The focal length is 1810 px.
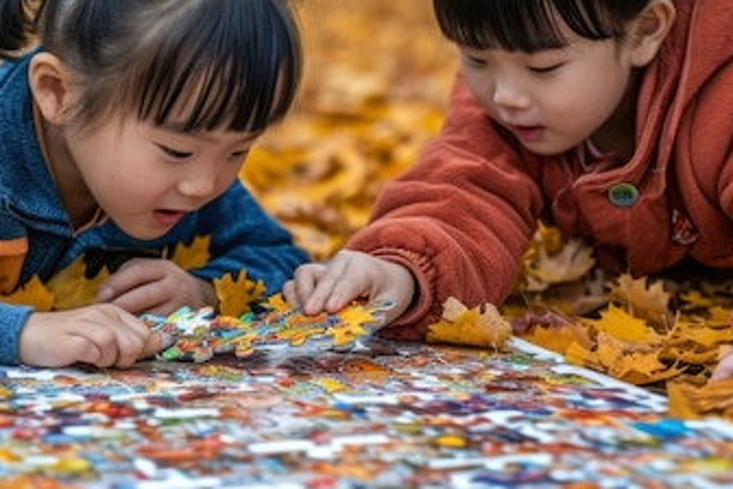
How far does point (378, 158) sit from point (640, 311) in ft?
5.27

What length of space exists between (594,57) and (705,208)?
1.11ft

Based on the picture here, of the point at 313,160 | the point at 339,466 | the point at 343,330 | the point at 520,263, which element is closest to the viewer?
the point at 339,466

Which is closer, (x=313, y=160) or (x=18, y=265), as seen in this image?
(x=18, y=265)

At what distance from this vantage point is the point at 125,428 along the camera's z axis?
2.10 meters

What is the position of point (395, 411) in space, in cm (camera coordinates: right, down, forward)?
(4, 20, 224)

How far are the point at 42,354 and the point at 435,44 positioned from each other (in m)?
6.08

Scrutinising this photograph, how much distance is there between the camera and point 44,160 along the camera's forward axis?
8.98ft

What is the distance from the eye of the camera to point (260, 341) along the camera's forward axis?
99.1 inches

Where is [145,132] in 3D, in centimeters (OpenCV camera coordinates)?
(-31, -16, 251)

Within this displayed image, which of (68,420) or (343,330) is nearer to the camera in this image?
(68,420)

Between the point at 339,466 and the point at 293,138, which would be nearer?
the point at 339,466

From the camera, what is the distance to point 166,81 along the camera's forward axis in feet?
8.10

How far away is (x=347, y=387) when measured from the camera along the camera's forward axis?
7.80 ft

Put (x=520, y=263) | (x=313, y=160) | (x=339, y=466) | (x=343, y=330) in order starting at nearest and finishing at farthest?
1. (x=339, y=466)
2. (x=343, y=330)
3. (x=520, y=263)
4. (x=313, y=160)

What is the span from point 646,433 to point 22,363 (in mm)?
852

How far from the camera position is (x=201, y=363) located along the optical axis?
2513 mm

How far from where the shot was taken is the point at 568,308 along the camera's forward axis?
10.1 ft

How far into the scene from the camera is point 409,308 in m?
2.76

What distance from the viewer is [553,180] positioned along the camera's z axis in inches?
120

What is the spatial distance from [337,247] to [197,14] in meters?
1.11

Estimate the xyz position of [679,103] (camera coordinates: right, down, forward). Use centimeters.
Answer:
(48, -22, 283)

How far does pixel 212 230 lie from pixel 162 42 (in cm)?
60
